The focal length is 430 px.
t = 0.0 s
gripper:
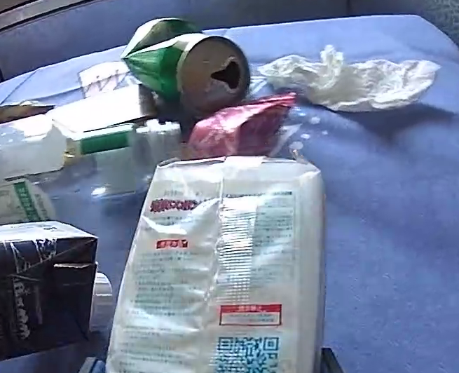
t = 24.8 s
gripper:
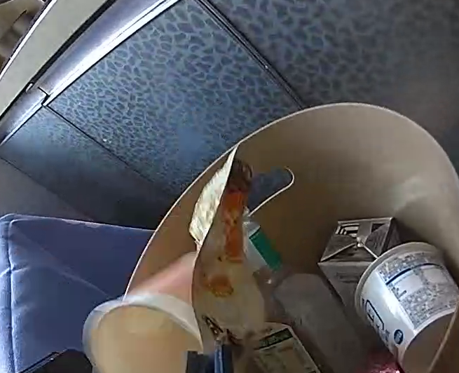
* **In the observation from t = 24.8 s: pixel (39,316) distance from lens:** 11.6 inches
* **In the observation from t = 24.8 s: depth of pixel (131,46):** 17.0 inches
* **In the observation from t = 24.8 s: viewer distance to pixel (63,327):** 11.9 inches
